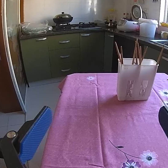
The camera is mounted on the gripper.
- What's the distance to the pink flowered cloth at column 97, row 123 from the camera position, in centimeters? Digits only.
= 40.0
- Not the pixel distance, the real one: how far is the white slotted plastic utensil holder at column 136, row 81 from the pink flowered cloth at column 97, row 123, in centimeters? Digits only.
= 19.9
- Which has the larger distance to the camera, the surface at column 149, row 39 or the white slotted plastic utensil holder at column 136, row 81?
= surface at column 149, row 39
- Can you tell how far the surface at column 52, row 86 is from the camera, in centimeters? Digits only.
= 194.0
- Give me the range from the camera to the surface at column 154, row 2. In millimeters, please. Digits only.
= 1347
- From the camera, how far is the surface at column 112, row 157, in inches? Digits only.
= 11.3
